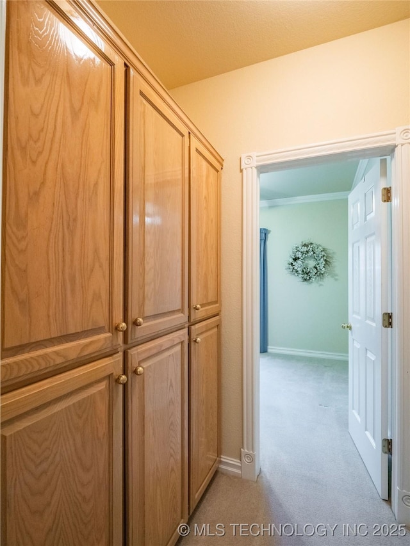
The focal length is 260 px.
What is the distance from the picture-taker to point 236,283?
1.77 meters

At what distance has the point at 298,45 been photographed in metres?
1.58

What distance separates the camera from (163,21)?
4.66 ft

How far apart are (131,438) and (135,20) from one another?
6.63 ft

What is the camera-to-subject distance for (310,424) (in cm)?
238

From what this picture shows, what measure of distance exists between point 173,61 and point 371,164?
1.64 meters

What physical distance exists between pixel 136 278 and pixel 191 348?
596mm

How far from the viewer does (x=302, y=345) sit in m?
4.49

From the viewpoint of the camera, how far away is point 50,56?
643mm

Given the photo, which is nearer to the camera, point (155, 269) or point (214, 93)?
point (155, 269)

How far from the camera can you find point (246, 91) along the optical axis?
5.79 ft

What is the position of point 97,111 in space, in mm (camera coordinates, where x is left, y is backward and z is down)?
(323, -785, -486)

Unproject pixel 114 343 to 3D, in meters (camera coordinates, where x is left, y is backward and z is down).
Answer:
(0.30, -0.85, 0.23)

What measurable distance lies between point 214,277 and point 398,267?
1.02 m

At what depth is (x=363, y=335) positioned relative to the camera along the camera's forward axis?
6.20 ft

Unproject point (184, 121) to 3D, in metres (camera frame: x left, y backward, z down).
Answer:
(0.10, -1.31, -0.76)

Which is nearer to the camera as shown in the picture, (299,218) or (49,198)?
(49,198)

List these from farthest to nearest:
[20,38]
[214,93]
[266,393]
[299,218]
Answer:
[299,218], [266,393], [214,93], [20,38]

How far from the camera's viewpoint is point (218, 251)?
174 cm

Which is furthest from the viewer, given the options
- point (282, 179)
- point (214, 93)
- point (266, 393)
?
point (282, 179)

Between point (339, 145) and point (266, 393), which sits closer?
point (339, 145)

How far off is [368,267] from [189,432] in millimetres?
1573

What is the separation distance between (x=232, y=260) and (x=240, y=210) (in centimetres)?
34
